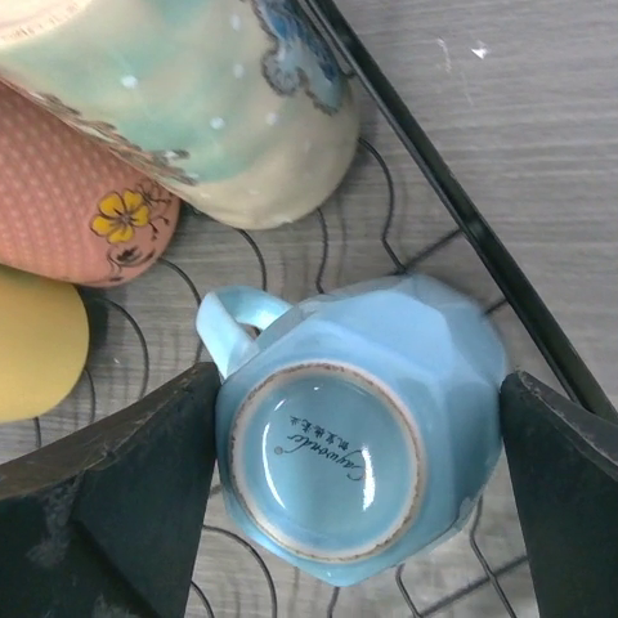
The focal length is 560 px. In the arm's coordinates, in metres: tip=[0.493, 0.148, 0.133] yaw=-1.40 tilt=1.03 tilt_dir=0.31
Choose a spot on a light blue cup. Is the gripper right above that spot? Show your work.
Light blue cup: at (358, 428)
Spot straight below the gripper: (361, 383)
Gap right in the image ≈ 0.007 m
Gap up in the image ≈ -0.009 m
Image right, in the arm's axes = (cos(yaw), sin(yaw)) = (cos(-1.40), sin(-1.40)) = (0.170, -0.985)
Image up, in the arm's axes = (-sin(yaw), cos(yaw)) = (0.985, 0.170)
Move = gap right × image right + gap up × image up = 0.007 × (0.170, -0.985) + (-0.009) × (0.985, 0.170) = (-0.008, -0.008) m
Goal = tip + move = (0.493, 0.148) + (-0.008, -0.008) = (0.485, 0.140) m
Distance to move = √((-0.008)² + (-0.008)²) = 0.011 m
Lined up (within 0.02 m)? 0.011 < 0.02, so yes
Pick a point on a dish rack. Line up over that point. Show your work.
Dish rack: at (358, 241)
Spot straight below the gripper: (361, 383)
Gap right in the image ≈ -0.027 m
Gap up in the image ≈ 0.070 m
Image right, in the arm's axes = (cos(yaw), sin(yaw)) = (cos(-1.40), sin(-1.40)) = (0.170, -0.985)
Image up, in the arm's axes = (-sin(yaw), cos(yaw)) = (0.985, 0.170)
Move = gap right × image right + gap up × image up = -0.027 × (0.170, -0.985) + 0.070 × (0.985, 0.170) = (0.064, 0.038) m
Goal = tip + move = (0.493, 0.148) + (0.064, 0.038) = (0.557, 0.186) m
Distance to move = √(0.064² + 0.038²) = 0.074 m
Lined up to begin with (within 0.02 m)? 0.074 ≥ 0.02, so no
